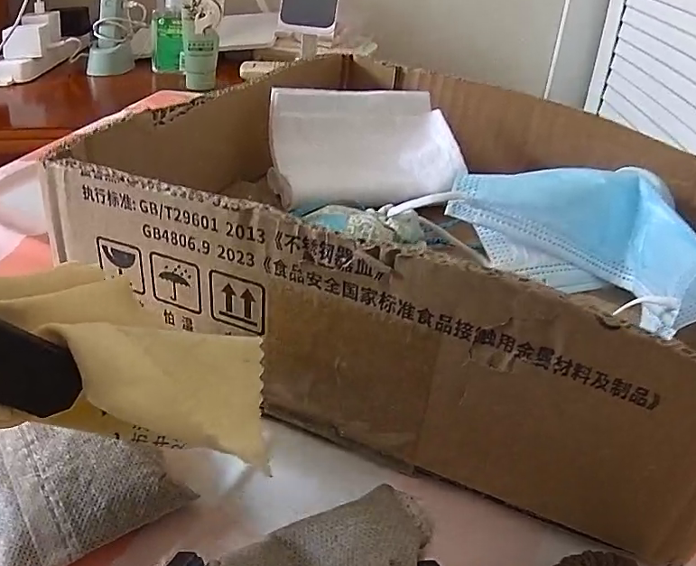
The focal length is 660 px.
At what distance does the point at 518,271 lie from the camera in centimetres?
28.7

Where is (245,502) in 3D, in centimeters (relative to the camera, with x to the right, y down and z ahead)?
(-3.2, 6.8, 20.1)

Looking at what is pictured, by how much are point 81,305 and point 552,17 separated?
97.8 cm

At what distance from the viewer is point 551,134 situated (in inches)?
15.29

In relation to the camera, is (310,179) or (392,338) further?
(310,179)

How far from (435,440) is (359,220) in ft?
0.35

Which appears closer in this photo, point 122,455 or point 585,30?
point 122,455

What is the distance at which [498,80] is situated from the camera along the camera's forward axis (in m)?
1.02

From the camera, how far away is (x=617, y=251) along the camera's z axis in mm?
302

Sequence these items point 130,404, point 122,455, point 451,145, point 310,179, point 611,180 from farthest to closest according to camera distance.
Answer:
point 451,145 > point 310,179 > point 611,180 > point 122,455 > point 130,404

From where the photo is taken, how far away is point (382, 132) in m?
0.36

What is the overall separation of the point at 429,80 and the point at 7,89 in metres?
0.59

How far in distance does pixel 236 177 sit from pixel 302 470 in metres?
0.19

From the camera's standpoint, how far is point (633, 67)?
84.4 centimetres

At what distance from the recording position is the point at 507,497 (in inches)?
7.95

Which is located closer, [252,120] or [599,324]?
[599,324]

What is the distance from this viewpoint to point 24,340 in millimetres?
139

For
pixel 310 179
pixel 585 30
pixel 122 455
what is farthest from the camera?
pixel 585 30

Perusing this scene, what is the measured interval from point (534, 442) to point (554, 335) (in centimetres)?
3.7

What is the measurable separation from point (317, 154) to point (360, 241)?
0.534ft

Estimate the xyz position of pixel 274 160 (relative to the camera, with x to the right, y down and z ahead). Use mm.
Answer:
(-36, -63, 335)

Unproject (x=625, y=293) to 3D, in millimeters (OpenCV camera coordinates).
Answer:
(133, 1, 305)

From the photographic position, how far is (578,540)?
0.20 m
